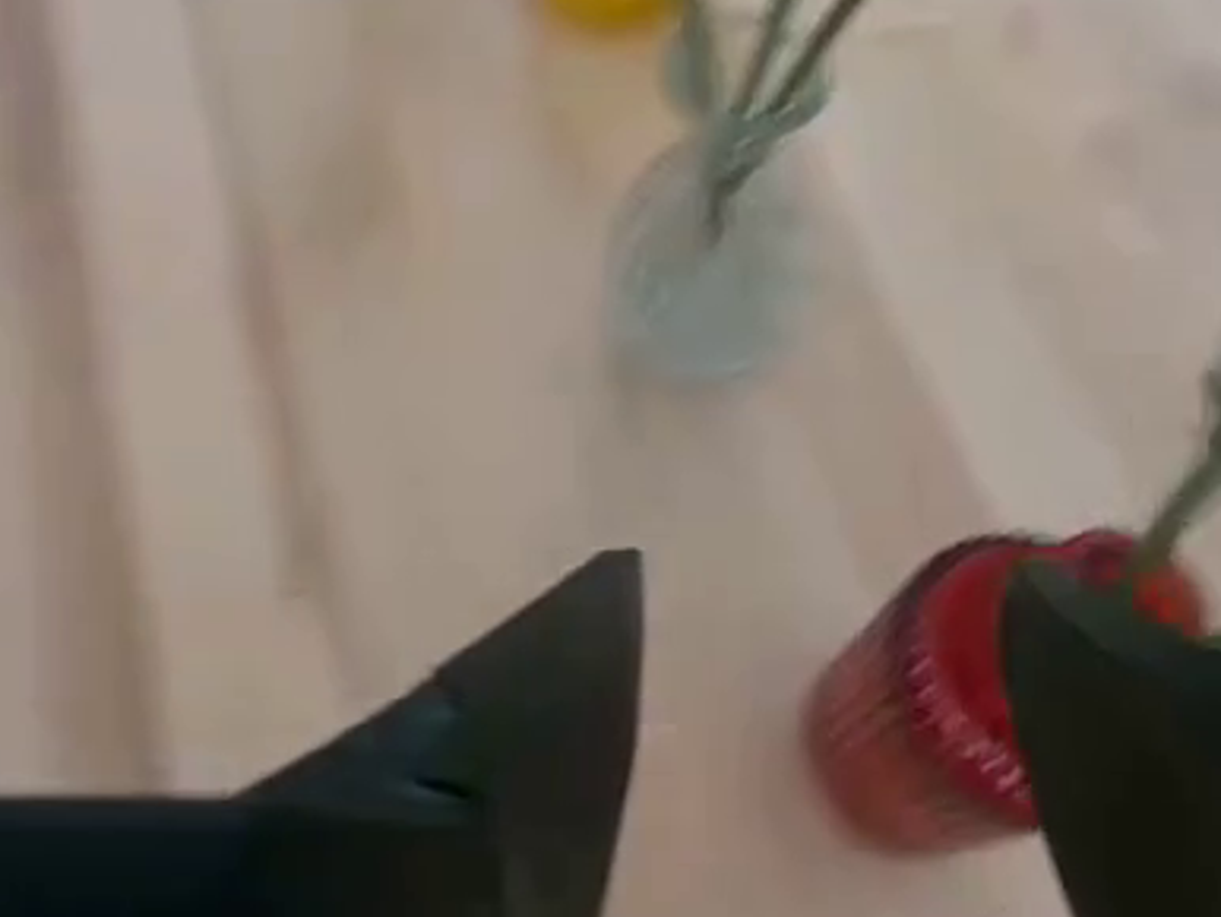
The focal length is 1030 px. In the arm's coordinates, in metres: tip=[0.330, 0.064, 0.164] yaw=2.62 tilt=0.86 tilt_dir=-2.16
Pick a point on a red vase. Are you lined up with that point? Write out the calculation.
Red vase: pixel (906, 706)
Spot straight below the gripper: (718, 810)
Gap right in the picture ~ 0.029 m
Gap up in the picture ~ 0.009 m
Picture right, in the arm's axes = (cos(yaw), sin(yaw)) = (cos(2.62), sin(2.62)) = (-0.867, 0.498)
Picture up, in the arm's axes = (-sin(yaw), cos(yaw)) = (-0.498, -0.867)
Move = gap right * picture right + gap up * picture up = 0.029 * (-0.867, 0.498) + 0.009 * (-0.498, -0.867) = (-0.030, 0.007) m
Target = tip + move = (0.330, 0.064) + (-0.030, 0.007) = (0.300, 0.071) m
Length of the move = sqrt((-0.030)**2 + 0.007**2) = 0.031 m
Lined up (within 0.02 m)? 0.031 >= 0.02, so no
